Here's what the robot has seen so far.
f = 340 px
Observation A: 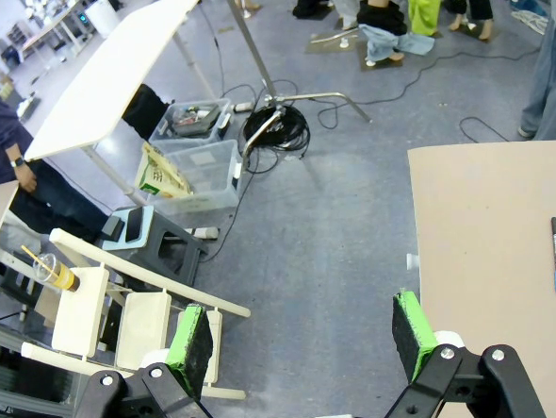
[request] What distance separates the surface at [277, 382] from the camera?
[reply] 1.31 m.
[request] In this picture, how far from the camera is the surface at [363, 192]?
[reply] 1.64 m.
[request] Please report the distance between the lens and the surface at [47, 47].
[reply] 4.80 m.
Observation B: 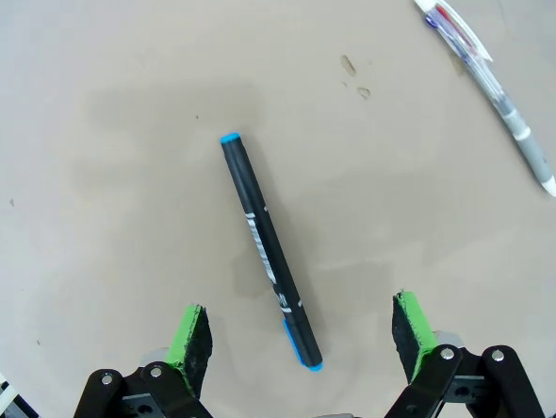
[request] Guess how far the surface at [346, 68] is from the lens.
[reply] 0.14 m.
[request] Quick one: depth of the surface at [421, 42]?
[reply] 0.14 m.
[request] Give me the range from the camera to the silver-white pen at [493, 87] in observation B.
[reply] 0.14 m.
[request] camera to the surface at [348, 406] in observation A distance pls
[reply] 1.17 m.
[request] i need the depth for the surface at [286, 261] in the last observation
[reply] 0.17 m.
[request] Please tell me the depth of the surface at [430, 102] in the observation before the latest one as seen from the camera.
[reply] 1.79 m.
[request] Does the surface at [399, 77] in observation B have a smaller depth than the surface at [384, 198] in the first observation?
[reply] Yes.
